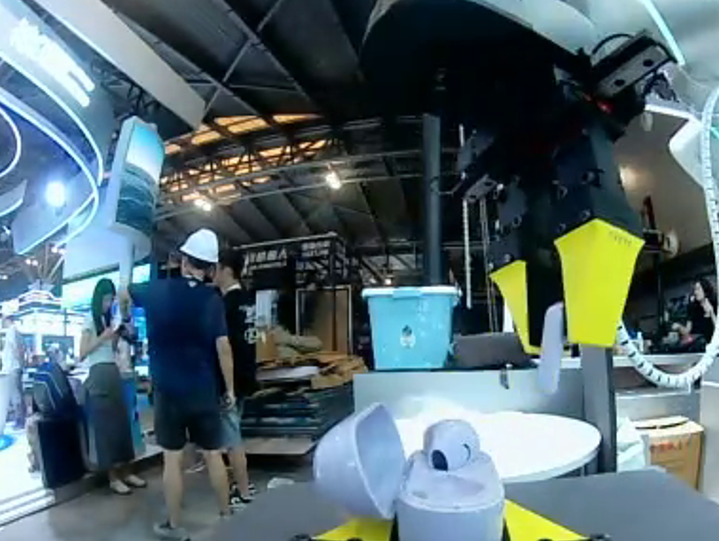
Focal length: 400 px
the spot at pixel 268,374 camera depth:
3.11 m
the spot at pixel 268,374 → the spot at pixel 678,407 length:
3.03 m
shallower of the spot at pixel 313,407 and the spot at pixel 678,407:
the spot at pixel 678,407
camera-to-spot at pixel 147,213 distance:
3.45 m
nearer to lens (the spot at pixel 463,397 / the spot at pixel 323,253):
the spot at pixel 463,397
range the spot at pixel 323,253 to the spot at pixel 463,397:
5.08 m
